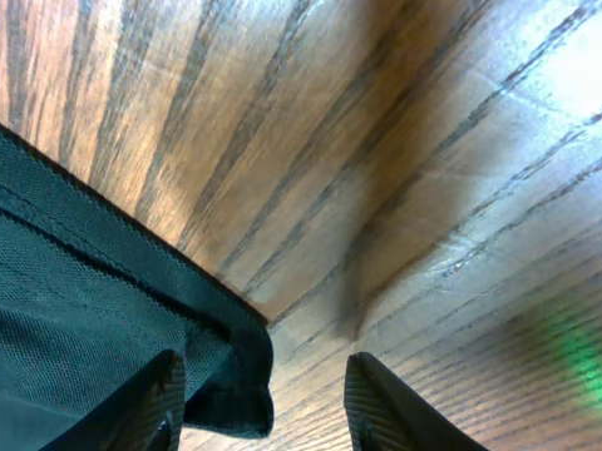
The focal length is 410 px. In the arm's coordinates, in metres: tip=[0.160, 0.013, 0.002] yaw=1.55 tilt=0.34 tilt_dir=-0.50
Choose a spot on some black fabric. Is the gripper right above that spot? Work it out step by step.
Black fabric: at (31, 295)
Spot straight below the gripper: (269, 337)
Gap right in the picture ≈ -0.063 m
Gap up in the picture ≈ 0.004 m
Picture right, in the arm's axes = (cos(yaw), sin(yaw)) = (cos(1.55), sin(1.55)) = (0.021, 1.000)
Picture up, in the arm's axes = (-sin(yaw), cos(yaw)) = (-1.000, 0.021)
Move = gap right · picture right + gap up · picture up = -0.063 · (0.021, 1.000) + 0.004 · (-1.000, 0.021) = (-0.005, -0.063) m
Goal = tip + move = (0.160, 0.013) + (-0.005, -0.063) = (0.155, -0.050) m
Length of the move = √((-0.005)² + (-0.063)²) = 0.063 m
Lined up (within 0.02 m)? 0.063 ≥ 0.02, so no
